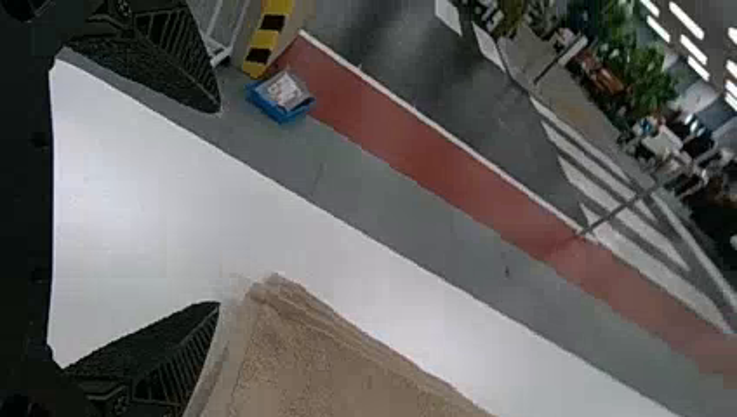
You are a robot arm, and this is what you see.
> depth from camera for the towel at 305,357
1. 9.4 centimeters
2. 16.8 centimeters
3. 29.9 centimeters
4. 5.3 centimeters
3
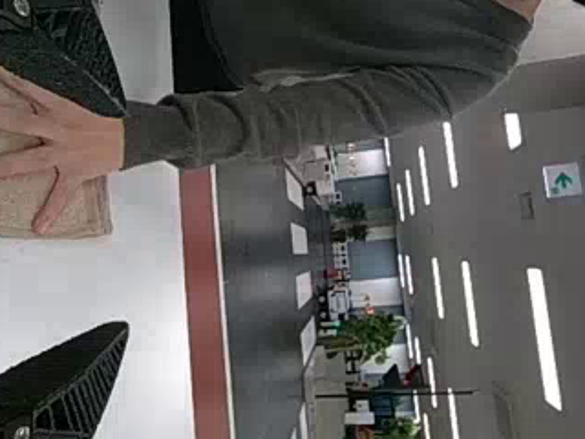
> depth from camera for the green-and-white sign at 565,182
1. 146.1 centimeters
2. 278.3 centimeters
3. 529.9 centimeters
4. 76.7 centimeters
2
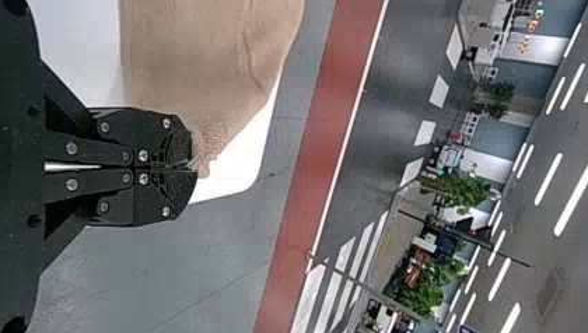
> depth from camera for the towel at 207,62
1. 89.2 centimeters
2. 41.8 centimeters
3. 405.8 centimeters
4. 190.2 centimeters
2
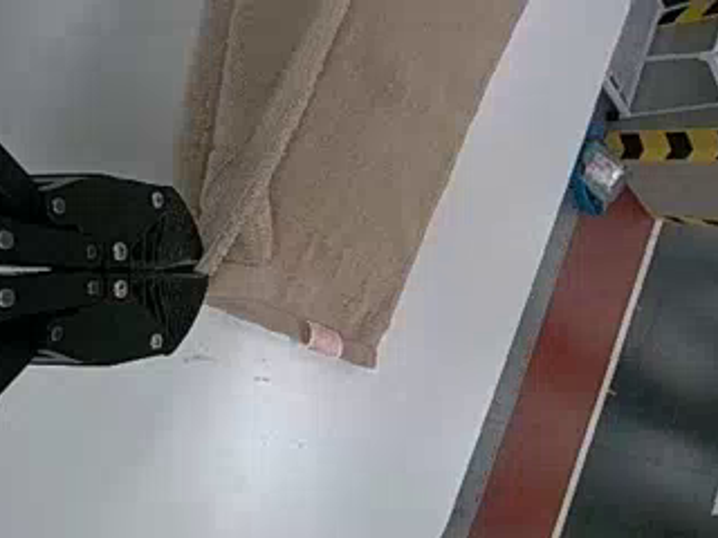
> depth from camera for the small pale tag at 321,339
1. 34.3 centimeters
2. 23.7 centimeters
1
